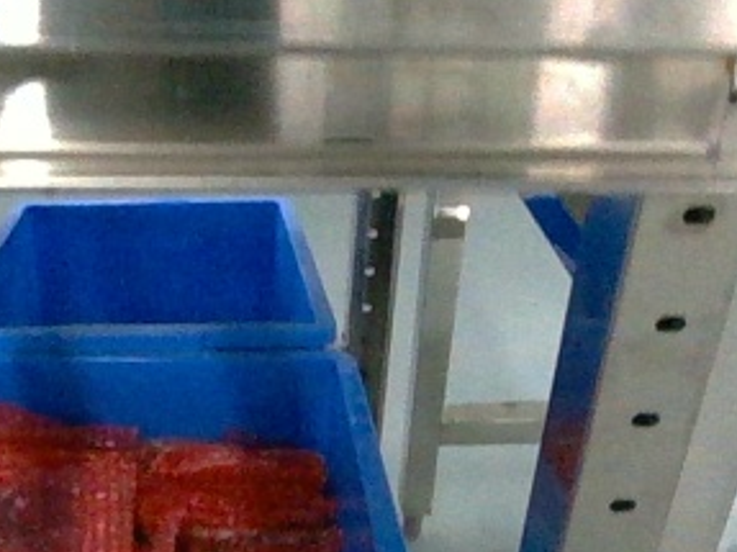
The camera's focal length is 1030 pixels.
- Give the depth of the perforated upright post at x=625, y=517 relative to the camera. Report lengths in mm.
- 492 mm
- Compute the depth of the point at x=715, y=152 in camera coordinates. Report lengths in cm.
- 34.3 cm
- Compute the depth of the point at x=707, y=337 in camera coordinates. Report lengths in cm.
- 44.7 cm
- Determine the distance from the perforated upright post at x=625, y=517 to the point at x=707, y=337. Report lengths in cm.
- 9.9 cm
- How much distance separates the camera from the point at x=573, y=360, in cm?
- 47.8 cm
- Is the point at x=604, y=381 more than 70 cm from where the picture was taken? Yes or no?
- no
